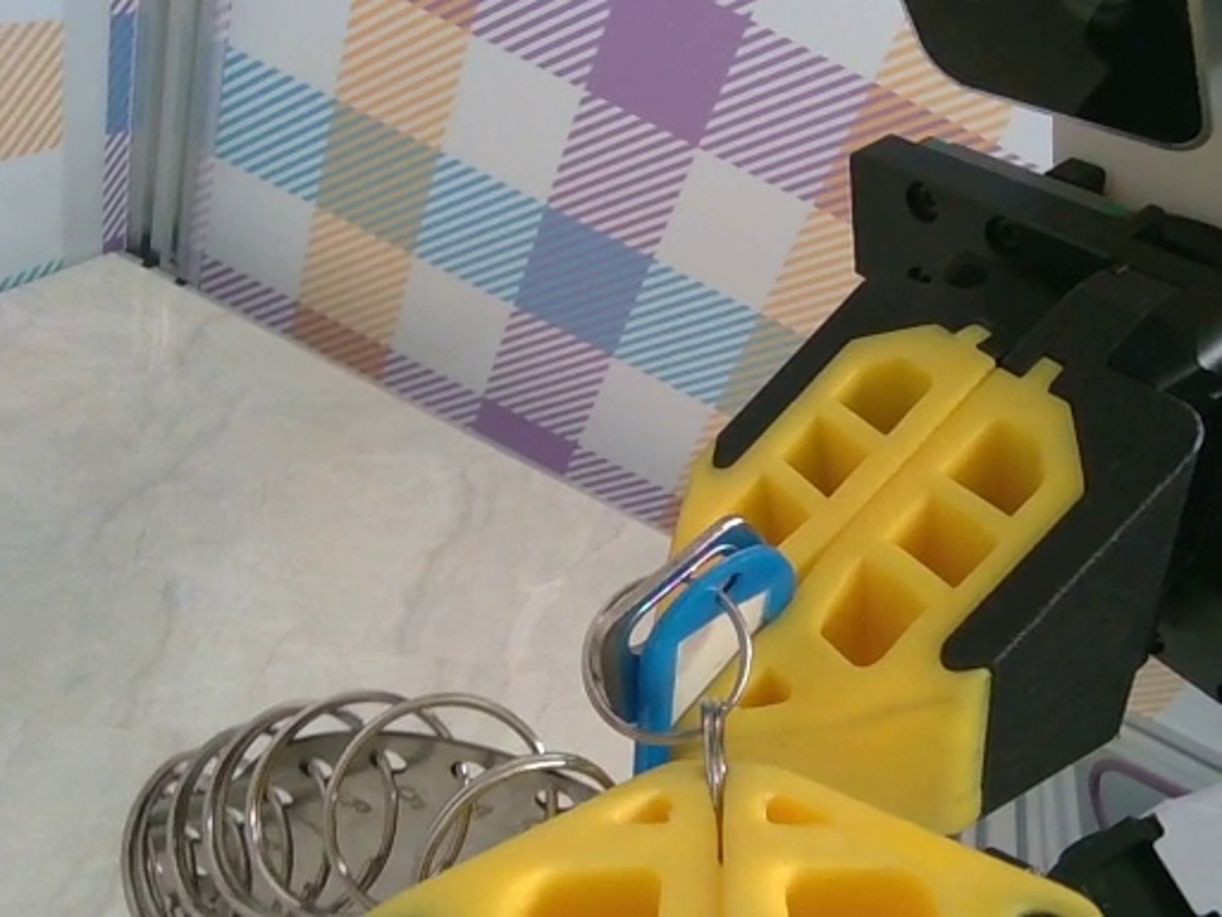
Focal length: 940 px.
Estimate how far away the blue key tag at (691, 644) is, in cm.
10.3
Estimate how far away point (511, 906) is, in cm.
6.7
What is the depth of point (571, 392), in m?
0.756
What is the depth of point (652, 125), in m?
0.640
